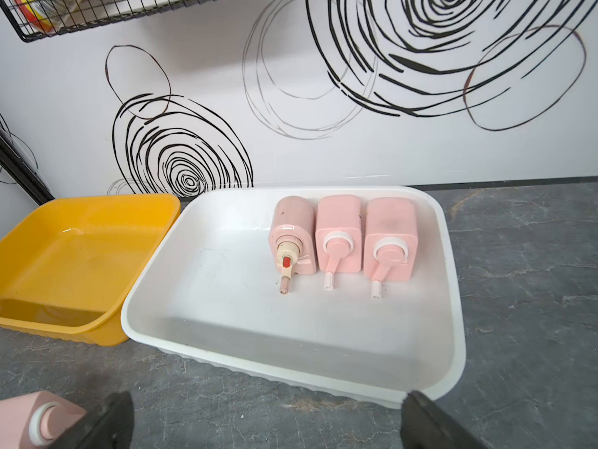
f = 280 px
Prompt: real length of the white plastic tray? Roughly is fine.
Response: Best guess, 357 mm.

Prompt: Distance of the pink pencil sharpener seen at column 291, row 239 from the lens? Roughly is fine.
Response: Estimated at 332 mm.

Prompt: Depth to the white plastic tray, please. Roughly is fine.
Response: Around 319 mm.

